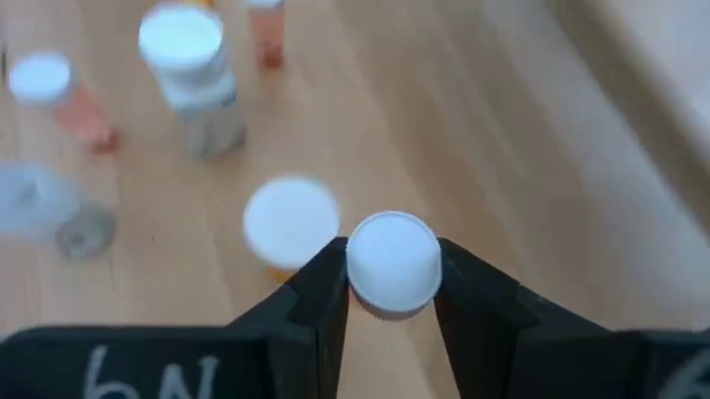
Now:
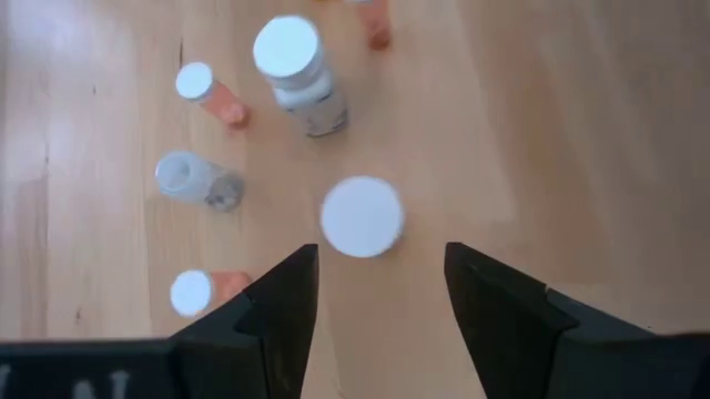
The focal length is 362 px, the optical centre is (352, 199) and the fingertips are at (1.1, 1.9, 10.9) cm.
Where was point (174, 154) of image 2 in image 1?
[11, 170]
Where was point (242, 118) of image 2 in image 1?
[107, 139]
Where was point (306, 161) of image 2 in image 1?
[201, 184]
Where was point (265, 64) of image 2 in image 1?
[157, 54]
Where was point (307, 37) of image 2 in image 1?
[208, 29]
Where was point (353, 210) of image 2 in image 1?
[282, 213]
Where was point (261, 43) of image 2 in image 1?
[148, 32]
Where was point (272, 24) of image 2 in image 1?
[162, 14]
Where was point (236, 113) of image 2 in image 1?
[100, 132]
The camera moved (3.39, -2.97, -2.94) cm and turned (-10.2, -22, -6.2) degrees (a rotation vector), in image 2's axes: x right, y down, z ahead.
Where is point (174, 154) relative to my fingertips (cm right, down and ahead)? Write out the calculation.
In image 1: (11, 170)
Lens distortion: small
With the camera's turn undone = (11, 170) rotated by (10.2, 22, 6.2) degrees = (211, 93)
Disparity in y = 93 - 154 = -61 px
Pixels from centre = 93 - 199 = -106 px
Depth = (focal length * move down - pixels from centre * move ahead) / disparity = (362 * (-2.97) - (-106) * (-2.94)) / (-61) = (-1075.14 - 311.64) / (-61) = -1386.78 / (-61) = 22.7 cm
Right of the camera = (x - centre x) * depth / focal length = (174 - 352) * 22.7 / 362 = -11.2 cm
Down from the camera = (y - centre y) * depth / focal length = (154 - 199) * 22.7 / 362 = -2.8 cm
From the fingertips = (right, down, depth) - fingertips = (-11.2, -2.8, 22.7) - (1.1, 1.9, 10.9) = (-12.3, -4.7, 11.8) cm
Between the fingers? no
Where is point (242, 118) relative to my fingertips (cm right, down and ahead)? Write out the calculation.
In image 1: (107, 139)
Lens distortion: small
With the camera's turn undone = (107, 139) rotated by (10.2, 22, 6.2) degrees = (278, 68)
Disparity in y = 68 - 118 = -50 px
Pixels from centre = 68 - 199 = -131 px
Depth = (focal length * move down - pixels from centre * move ahead) / disparity = (362 * (-2.97) - (-131) * (-2.94)) / (-50) = (-1075.14 - 385.14) / (-50) = -1460.28 / (-50) = 29.2 cm
Right of the camera = (x - centre x) * depth / focal length = (242 - 352) * 29.2 / 362 = -8.9 cm
Down from the camera = (y - centre y) * depth / focal length = (118 - 199) * 29.2 / 362 = -6.5 cm
From the fingertips = (right, down, depth) - fingertips = (-8.9, -6.5, 29.2) - (1.1, 1.9, 10.9) = (-10.0, -8.4, 18.3) cm
Between the fingers? no
